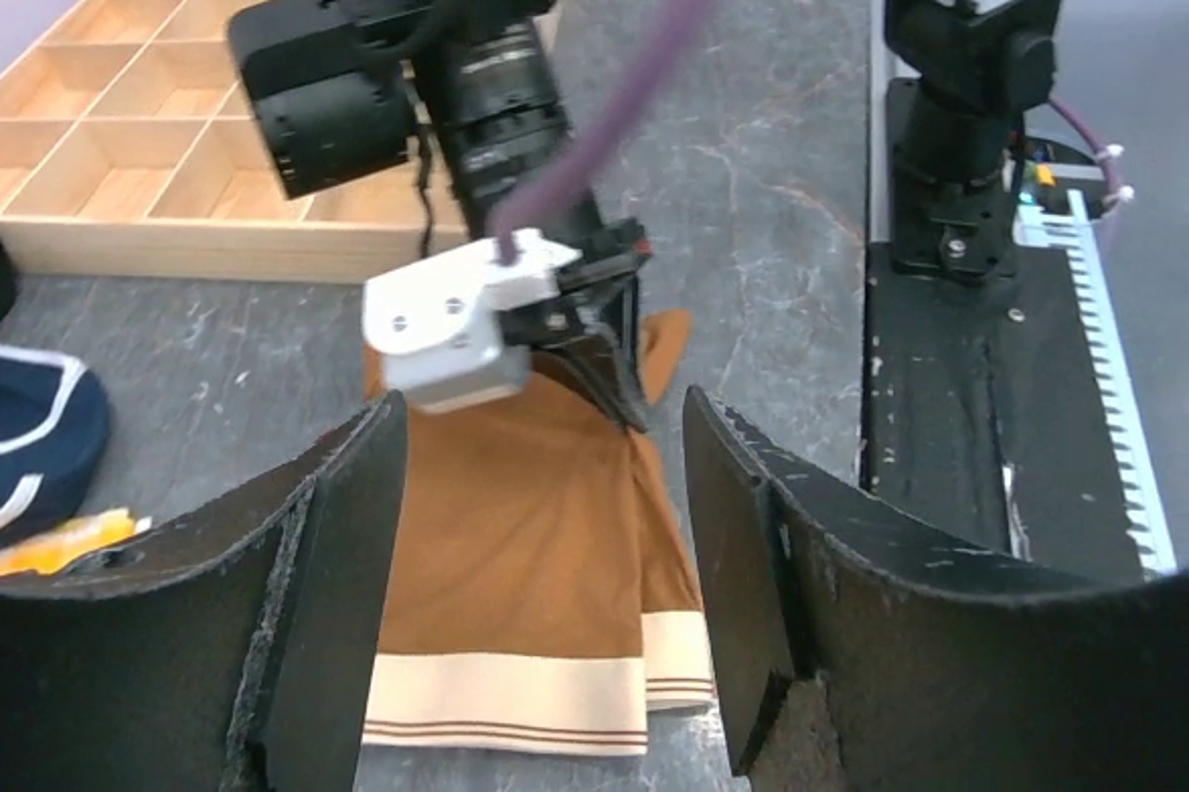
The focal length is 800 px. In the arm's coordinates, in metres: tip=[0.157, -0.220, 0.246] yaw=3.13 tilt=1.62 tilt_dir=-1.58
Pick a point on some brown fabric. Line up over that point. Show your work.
Brown fabric: at (537, 535)
Spot straight below the gripper: (621, 743)
Error right in the image ≈ -0.035 m
Error up in the image ≈ 0.089 m
Image right, in the arm's axes = (cos(yaw), sin(yaw)) = (cos(3.13), sin(3.13)) = (-1.000, 0.012)
Image up, in the arm's axes = (-sin(yaw), cos(yaw)) = (-0.012, -1.000)
Move = error right × image right + error up × image up = -0.035 × (-1.000, 0.012) + 0.089 × (-0.012, -1.000) = (0.034, -0.089) m
Goal = tip + move = (0.157, -0.220) + (0.034, -0.089) = (0.191, -0.309) m
Length of the move = √(0.034² + (-0.089)²) = 0.095 m
Lined up already (within 0.02 m)? 0.095 ≥ 0.02, so no
